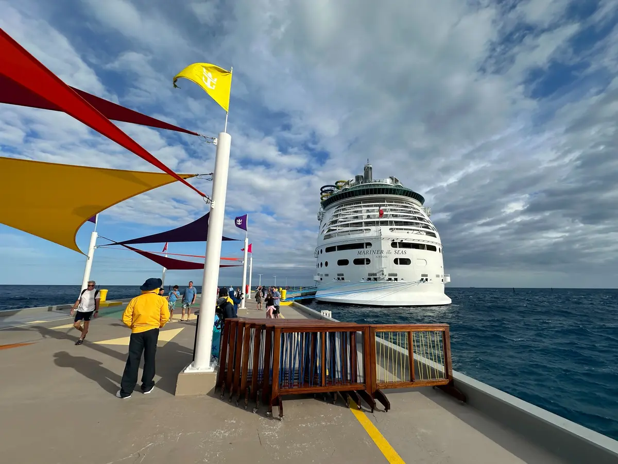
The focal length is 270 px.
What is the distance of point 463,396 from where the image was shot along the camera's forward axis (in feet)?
14.0

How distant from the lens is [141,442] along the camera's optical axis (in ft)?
9.89

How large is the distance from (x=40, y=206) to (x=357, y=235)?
23940 millimetres

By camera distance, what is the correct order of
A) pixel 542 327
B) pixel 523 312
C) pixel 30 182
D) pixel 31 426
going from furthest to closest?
pixel 523 312 > pixel 542 327 > pixel 30 182 > pixel 31 426

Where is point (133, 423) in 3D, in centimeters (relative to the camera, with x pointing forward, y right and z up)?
(339, -217, -236)

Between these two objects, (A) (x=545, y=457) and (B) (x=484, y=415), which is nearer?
(A) (x=545, y=457)

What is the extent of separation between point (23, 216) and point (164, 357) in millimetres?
6204

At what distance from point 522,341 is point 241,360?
17022mm

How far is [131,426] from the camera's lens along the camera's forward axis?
3.33 m

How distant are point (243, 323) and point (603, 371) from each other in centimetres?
1352

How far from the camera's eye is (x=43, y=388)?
4.38 metres

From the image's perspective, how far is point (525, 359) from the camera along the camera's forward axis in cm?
1138

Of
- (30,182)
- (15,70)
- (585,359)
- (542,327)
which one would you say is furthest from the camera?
(542,327)

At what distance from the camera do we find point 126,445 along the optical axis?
2.96m

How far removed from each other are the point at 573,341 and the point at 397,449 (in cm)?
1889

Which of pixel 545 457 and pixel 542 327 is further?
pixel 542 327

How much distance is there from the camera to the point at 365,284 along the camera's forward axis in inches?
1058

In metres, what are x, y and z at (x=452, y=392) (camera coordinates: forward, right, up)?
(4.41, 2.31, -2.58)

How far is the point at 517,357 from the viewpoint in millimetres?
11797

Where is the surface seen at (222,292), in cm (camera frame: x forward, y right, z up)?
(656, -206, -143)

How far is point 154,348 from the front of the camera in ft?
14.4

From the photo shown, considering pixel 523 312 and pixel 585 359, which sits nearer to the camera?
pixel 585 359

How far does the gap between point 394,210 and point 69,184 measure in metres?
30.7
